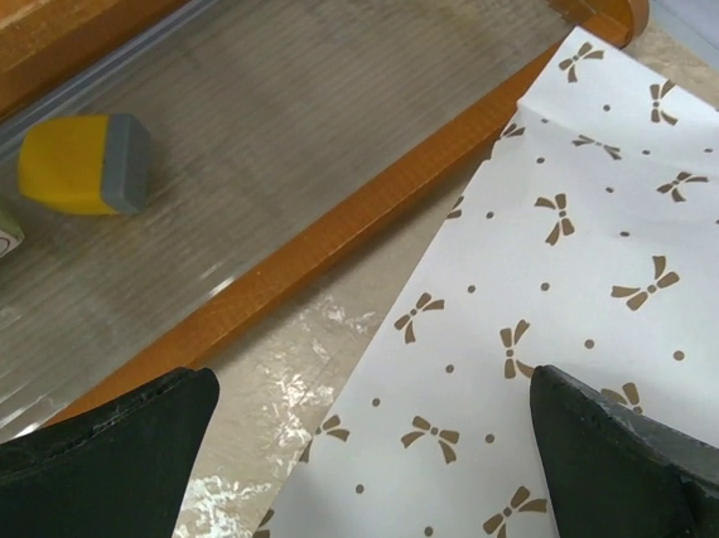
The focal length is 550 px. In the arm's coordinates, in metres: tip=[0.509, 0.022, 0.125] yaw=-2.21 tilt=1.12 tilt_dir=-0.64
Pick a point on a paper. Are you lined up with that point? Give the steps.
Paper: at (643, 260)
Spot straight below the gripper: (369, 384)
Error right in the image ≈ 0.079 m
Error up in the image ≈ 0.033 m
Image right, in the arm's axes = (cos(yaw), sin(yaw)) = (cos(-2.21), sin(-2.21)) = (-0.597, -0.803)
Image up, in the arm's axes = (-sin(yaw), cos(yaw)) = (0.803, -0.597)
Move = error right · image right + error up · image up = 0.079 · (-0.597, -0.803) + 0.033 · (0.803, -0.597) = (-0.021, -0.083) m
New position = tip + move = (0.509, 0.022) + (-0.021, -0.083) = (0.488, -0.061) m
Length of the move = √((-0.021)² + (-0.083)²) = 0.086 m
Lined up (within 0.02 m)? 0.086 ≥ 0.02, so no
